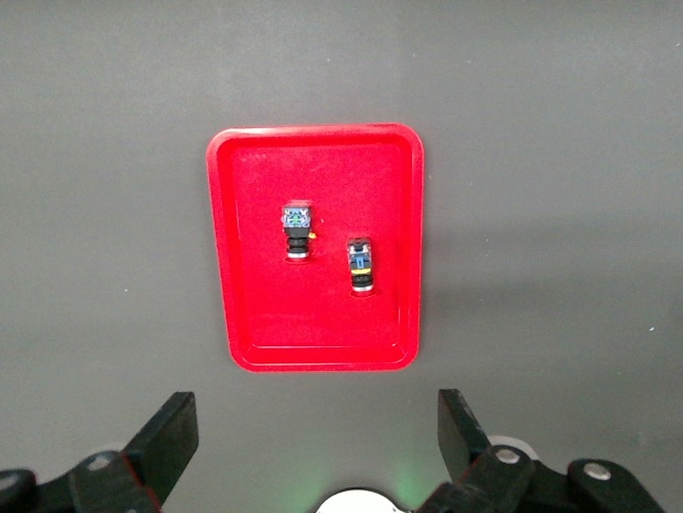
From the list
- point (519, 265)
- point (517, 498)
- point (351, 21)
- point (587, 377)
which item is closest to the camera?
point (517, 498)

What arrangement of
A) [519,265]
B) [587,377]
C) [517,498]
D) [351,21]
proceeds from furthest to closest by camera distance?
1. [587,377]
2. [519,265]
3. [351,21]
4. [517,498]

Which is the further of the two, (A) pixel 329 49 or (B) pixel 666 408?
(B) pixel 666 408

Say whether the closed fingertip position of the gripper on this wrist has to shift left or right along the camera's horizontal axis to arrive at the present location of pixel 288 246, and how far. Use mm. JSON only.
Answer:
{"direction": "left", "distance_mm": 62}

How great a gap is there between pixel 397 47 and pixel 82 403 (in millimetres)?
691

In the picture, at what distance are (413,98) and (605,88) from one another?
23.4cm

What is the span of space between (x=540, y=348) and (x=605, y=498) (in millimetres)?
566

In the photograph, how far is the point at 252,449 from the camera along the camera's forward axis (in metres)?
0.661

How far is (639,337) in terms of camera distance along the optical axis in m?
0.591

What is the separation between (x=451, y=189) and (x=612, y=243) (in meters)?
0.231

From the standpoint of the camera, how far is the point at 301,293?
0.583 metres

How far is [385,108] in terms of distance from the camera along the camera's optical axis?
0.512 m

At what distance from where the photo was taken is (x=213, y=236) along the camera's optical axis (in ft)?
1.848

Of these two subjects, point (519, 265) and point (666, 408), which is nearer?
point (519, 265)

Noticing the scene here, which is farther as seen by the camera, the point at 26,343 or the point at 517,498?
the point at 26,343

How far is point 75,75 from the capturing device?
1.670 ft

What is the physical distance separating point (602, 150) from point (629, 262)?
0.525 feet

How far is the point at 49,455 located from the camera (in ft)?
2.209

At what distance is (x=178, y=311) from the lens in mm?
596

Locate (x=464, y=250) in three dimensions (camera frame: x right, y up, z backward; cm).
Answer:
(16.3, 1.4, -56.1)

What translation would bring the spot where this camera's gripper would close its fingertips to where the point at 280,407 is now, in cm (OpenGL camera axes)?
(-9.0, -16.4, -47.4)

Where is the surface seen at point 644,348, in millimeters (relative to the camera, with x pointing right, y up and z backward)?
(435, -128, -596)

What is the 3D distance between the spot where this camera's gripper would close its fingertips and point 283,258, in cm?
41.6

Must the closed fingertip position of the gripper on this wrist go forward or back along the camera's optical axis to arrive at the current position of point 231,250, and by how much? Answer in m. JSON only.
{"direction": "forward", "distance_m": 0.385}

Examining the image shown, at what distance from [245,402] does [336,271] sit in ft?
0.838

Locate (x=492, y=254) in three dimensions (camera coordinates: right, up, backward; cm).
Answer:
(20.1, 0.8, -56.2)

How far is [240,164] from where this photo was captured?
534 millimetres
